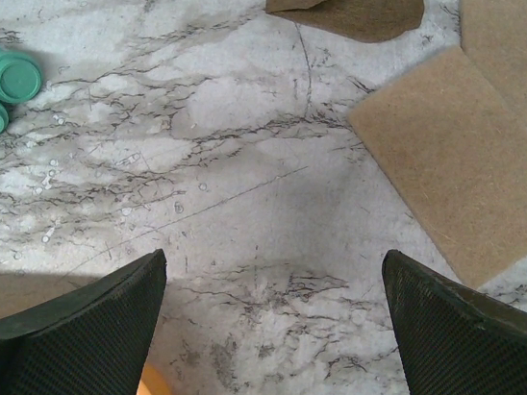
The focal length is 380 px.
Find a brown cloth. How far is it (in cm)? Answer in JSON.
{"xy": [362, 12], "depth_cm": 26.9}
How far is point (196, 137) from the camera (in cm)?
27.3
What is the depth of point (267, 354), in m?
0.240
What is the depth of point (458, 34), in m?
0.296
